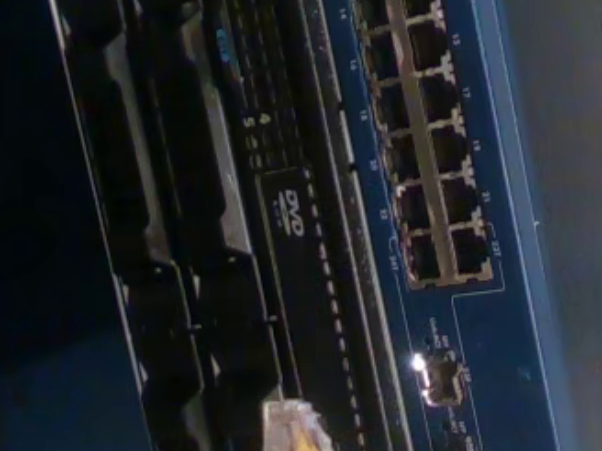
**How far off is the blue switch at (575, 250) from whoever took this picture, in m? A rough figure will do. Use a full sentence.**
Along the camera's viewing axis, the blue switch at (575, 250) is 0.33 meters out.

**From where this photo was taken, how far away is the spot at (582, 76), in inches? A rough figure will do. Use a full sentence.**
The distance from the camera to the spot at (582, 76) is 14 inches.

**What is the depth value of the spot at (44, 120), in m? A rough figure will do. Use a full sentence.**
The depth of the spot at (44, 120) is 0.36 meters.

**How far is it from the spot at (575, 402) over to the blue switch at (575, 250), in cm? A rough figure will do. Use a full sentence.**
The vector from the spot at (575, 402) to the blue switch at (575, 250) has a length of 5 centimeters.

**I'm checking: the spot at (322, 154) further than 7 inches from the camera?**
yes

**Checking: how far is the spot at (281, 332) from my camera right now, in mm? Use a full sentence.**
Seen from the camera, the spot at (281, 332) lies at a depth of 320 millimeters.

